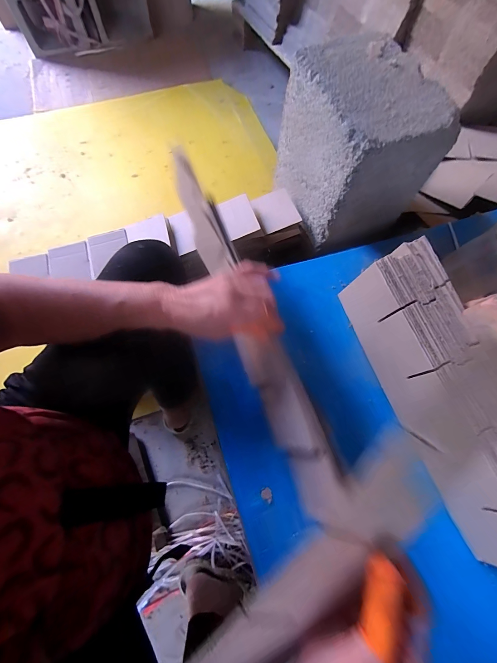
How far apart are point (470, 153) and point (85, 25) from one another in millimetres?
1487

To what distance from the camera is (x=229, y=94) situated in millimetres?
1072

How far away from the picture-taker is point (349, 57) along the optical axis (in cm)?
45.0

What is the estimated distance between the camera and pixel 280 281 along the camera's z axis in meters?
0.487

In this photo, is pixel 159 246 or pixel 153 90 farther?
pixel 153 90

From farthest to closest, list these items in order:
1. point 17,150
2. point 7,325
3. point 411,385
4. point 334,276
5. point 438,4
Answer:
point 17,150 > point 438,4 > point 334,276 > point 411,385 > point 7,325

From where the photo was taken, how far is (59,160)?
3.236 feet

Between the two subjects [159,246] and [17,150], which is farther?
[17,150]

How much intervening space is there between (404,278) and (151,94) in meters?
1.239

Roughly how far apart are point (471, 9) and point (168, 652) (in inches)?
57.41

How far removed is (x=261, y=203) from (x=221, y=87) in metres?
0.832

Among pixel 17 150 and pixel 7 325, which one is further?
pixel 17 150

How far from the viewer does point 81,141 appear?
100.2cm

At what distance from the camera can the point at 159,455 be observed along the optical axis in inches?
27.17

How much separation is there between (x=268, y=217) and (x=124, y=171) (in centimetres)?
67.8

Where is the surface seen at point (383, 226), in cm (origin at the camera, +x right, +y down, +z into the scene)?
(28.8, -22.4, 61.1)

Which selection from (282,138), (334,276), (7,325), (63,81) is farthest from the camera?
(63,81)

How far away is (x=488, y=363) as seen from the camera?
0.353 m

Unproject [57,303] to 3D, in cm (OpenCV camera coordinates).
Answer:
(-20.4, -3.0, 30.5)

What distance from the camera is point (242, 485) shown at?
40.5 centimetres

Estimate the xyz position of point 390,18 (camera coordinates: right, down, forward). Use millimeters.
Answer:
(355, -783, 716)

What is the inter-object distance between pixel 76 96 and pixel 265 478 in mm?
1460

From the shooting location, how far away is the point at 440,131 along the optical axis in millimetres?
415
